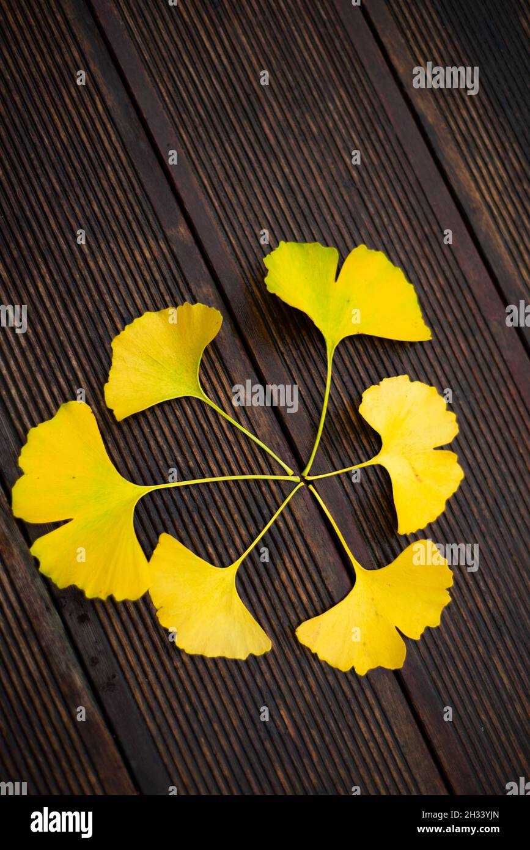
the circular arrangement of leaves how wide
(in inches) Return JSON. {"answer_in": 8.0}
length the leaf stem @ (228, 479) please
(in inches) Return JSON. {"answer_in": 2.7}
How wide is the ginkgo leaf with green tint @ (345, 298), so I know how far to open the claw? (in inches) Return JSON. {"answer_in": 3.2}
I'd like to know the width of the leaf stem @ (228, 479). (in inches) Return JSON. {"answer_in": 0.1}
